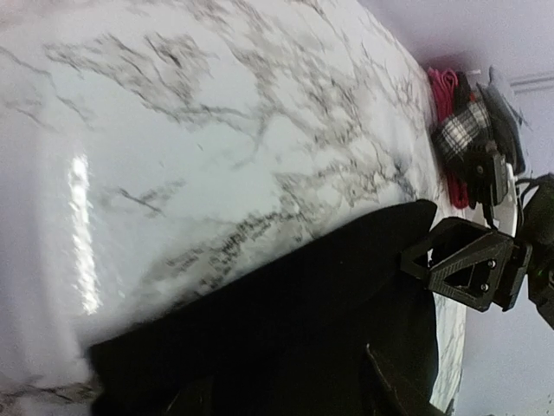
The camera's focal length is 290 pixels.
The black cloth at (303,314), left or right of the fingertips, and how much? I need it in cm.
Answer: 0.9 cm right
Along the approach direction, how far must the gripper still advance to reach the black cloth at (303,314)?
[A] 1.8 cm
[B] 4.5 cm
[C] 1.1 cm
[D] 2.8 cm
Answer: [B] 4.5 cm
